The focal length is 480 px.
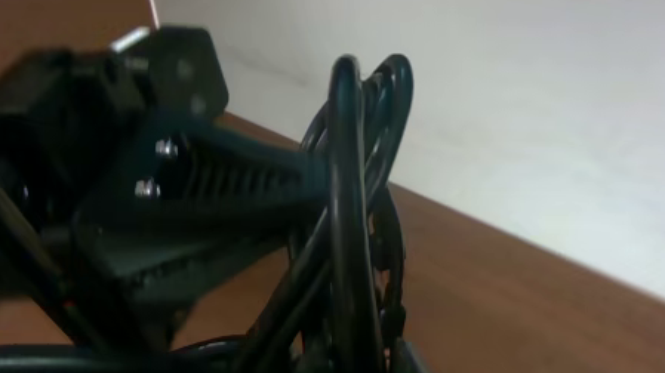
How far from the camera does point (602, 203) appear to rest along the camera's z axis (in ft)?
1.86

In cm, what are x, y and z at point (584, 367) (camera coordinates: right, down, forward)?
(27.7, 20.0, 50.3)

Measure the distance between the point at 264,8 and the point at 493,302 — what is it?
0.58 metres

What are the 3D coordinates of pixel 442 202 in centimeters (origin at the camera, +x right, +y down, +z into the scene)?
(17.1, 2.4, 73.7)

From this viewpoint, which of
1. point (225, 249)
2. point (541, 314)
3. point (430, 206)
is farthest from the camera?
point (430, 206)

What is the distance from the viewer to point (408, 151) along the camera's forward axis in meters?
0.73

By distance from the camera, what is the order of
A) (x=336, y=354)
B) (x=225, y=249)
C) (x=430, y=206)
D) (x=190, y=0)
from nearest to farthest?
(x=336, y=354)
(x=225, y=249)
(x=430, y=206)
(x=190, y=0)

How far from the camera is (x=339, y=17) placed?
0.70m

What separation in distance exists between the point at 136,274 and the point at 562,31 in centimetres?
51.5

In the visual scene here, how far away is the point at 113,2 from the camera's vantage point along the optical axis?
935 mm

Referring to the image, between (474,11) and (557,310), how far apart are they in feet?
1.24

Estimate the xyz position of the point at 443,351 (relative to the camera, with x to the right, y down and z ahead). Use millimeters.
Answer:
(125, 185, 527)

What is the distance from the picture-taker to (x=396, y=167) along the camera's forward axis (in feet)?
2.52

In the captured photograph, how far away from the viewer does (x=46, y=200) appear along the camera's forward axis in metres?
0.15

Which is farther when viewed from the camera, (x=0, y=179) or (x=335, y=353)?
(x=0, y=179)

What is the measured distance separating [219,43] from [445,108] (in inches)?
18.51

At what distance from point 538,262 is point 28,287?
2.008 ft

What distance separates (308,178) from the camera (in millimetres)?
165

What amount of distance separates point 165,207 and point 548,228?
59.6 centimetres

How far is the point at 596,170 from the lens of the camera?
55.4 centimetres

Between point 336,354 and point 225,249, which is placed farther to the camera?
point 225,249

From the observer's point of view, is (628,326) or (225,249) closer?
(225,249)

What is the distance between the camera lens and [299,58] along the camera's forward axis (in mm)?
796
